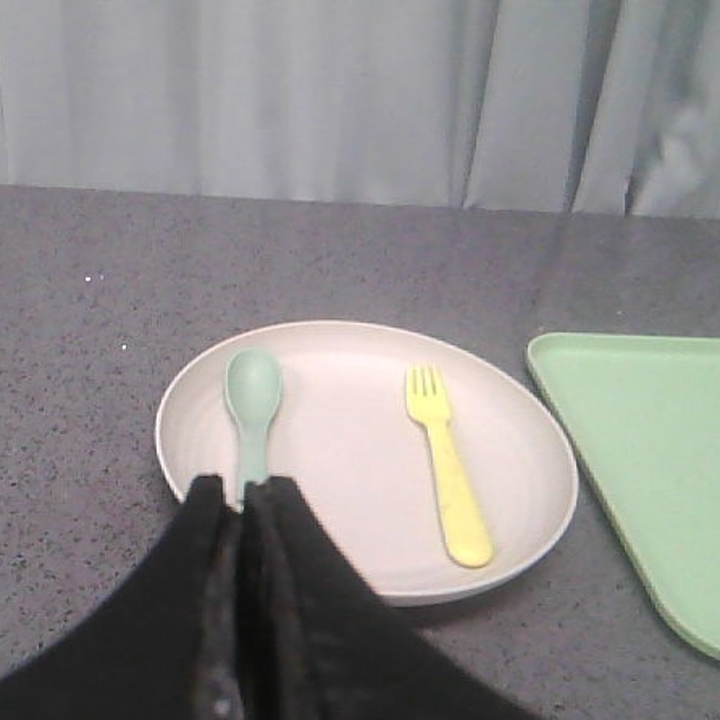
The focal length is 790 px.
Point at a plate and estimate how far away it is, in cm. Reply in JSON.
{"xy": [344, 439], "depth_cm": 47.0}
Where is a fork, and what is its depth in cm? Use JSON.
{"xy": [467, 536], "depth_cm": 39.6}
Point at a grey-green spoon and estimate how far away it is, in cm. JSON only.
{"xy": [255, 372], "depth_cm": 49.0}
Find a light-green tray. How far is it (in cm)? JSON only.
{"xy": [664, 415], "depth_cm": 50.4}
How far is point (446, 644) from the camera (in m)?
0.36
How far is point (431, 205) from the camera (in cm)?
78.8
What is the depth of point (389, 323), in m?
0.59
